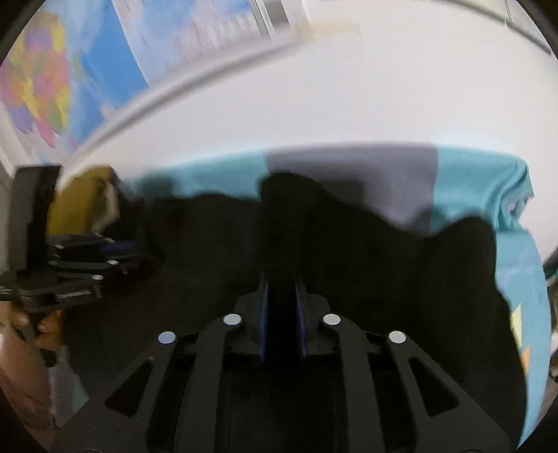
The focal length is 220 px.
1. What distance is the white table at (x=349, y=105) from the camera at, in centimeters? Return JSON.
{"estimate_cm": 14.0}
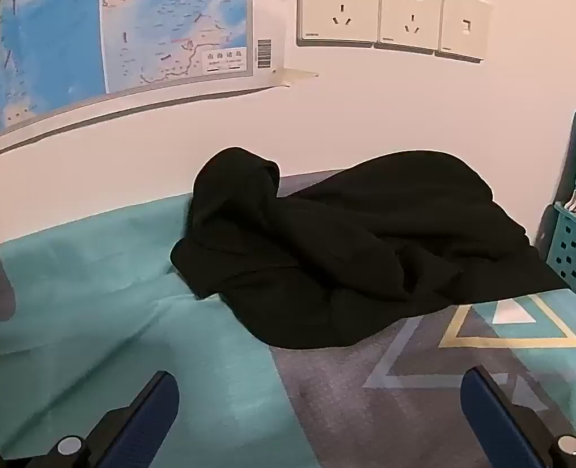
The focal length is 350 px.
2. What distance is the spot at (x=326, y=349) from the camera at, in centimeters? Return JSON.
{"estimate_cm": 25.8}
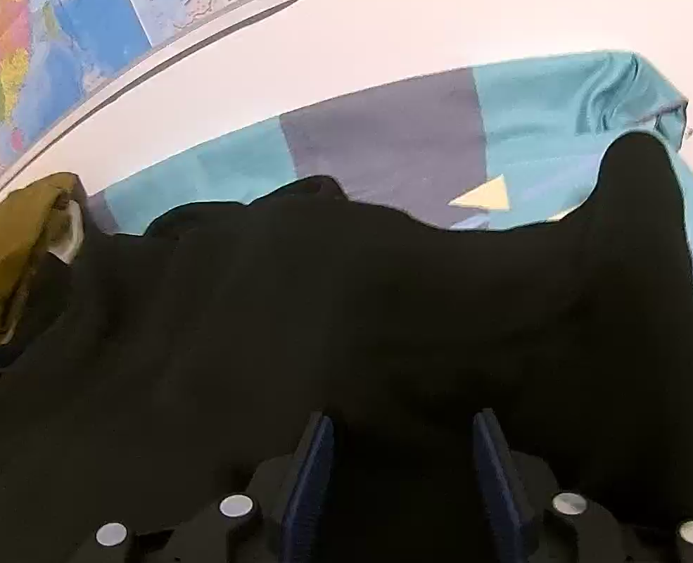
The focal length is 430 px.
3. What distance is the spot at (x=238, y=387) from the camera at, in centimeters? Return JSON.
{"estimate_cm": 14.7}
